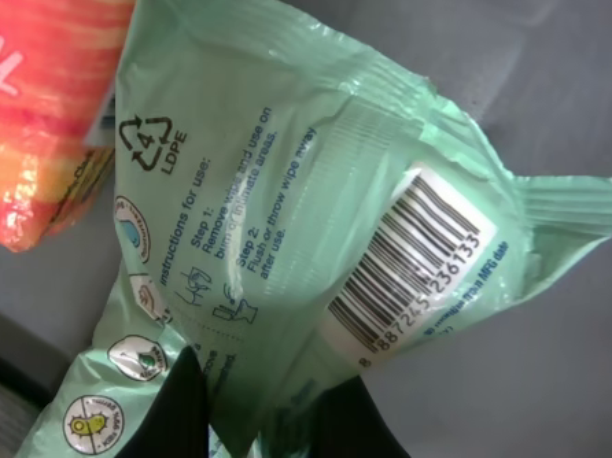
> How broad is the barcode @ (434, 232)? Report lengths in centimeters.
1.4 centimeters
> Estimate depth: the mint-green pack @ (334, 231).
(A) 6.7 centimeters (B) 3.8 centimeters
A
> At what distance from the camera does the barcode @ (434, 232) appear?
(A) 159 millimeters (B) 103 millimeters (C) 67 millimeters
C
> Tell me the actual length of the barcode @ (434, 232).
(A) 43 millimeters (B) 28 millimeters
B
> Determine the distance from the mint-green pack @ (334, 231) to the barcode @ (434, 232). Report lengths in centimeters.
1.5 centimeters
